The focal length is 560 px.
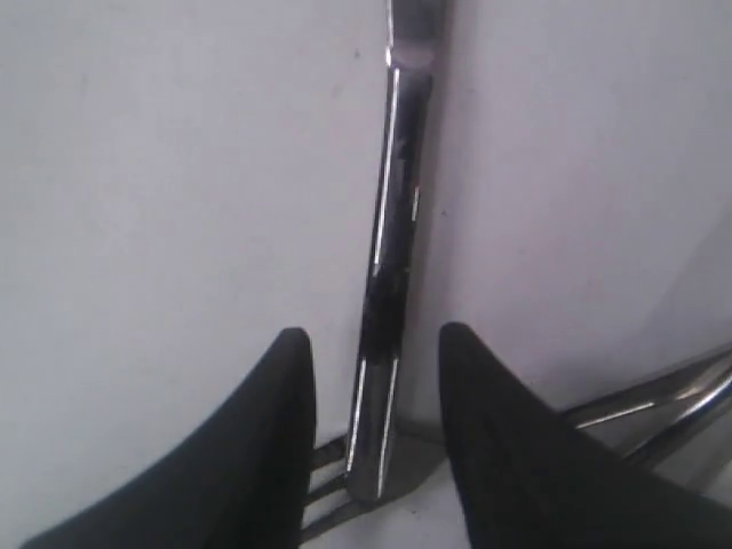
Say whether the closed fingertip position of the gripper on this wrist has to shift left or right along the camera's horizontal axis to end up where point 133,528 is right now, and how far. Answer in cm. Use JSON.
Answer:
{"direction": "left", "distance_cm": 2.5}

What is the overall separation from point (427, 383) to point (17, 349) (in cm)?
11.6

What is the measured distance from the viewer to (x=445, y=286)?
0.465 ft

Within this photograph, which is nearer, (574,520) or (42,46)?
(574,520)

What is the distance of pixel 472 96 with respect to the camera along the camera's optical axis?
0.14 metres

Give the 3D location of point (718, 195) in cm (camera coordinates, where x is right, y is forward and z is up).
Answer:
(8.1, 13.0, 1.2)

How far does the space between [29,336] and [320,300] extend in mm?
85

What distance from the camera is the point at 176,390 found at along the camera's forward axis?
156mm

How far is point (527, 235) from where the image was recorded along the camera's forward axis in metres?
0.14

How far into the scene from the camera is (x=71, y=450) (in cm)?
16.4

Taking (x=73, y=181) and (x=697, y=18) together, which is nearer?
(x=697, y=18)

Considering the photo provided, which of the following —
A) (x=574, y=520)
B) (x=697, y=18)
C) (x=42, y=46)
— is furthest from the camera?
(x=42, y=46)

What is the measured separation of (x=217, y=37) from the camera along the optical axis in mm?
142

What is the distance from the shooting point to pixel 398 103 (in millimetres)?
137

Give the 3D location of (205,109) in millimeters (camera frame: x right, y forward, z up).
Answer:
(-41, 145, 36)

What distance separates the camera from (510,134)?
0.14m

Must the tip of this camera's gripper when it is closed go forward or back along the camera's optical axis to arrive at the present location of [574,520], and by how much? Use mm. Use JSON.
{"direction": "back", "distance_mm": 57}

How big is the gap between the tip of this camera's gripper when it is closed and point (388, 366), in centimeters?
2.6

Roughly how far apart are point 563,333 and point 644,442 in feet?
0.11

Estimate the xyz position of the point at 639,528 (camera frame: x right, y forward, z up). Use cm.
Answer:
(2.9, 6.1, -3.0)

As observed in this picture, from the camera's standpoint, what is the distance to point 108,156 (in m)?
0.15

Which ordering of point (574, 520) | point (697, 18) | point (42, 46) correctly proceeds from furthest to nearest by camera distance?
1. point (42, 46)
2. point (697, 18)
3. point (574, 520)

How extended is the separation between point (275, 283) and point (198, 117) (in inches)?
1.85

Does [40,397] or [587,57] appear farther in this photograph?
[40,397]

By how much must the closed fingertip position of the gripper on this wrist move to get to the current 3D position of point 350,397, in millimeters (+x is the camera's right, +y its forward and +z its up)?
(-3, 29, -8)

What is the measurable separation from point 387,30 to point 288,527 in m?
0.11
